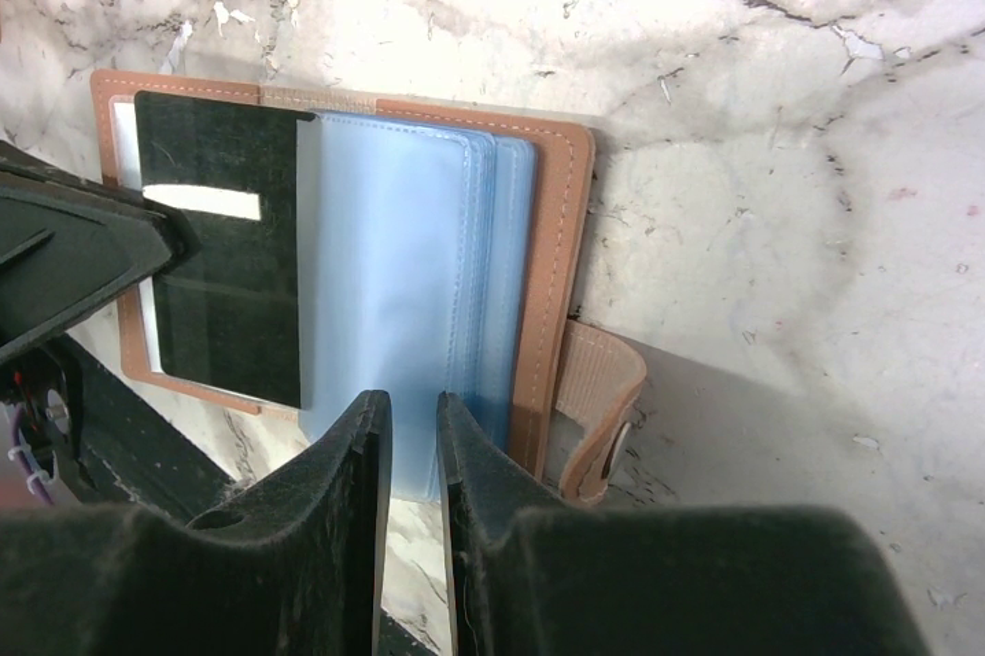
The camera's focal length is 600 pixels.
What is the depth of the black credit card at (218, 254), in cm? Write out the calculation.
Actual size ~ 8.5 cm
Edge pixels: (213, 387), (225, 103)
Size in pixels = sqrt((225 - 213)**2 + (387 - 103)**2) = 284 px
Distance = focal length * actual size / size in pixels = 600 * 8.5 / 284 = 18.0 cm
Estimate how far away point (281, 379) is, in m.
0.176
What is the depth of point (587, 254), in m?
0.125
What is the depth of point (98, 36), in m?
0.234
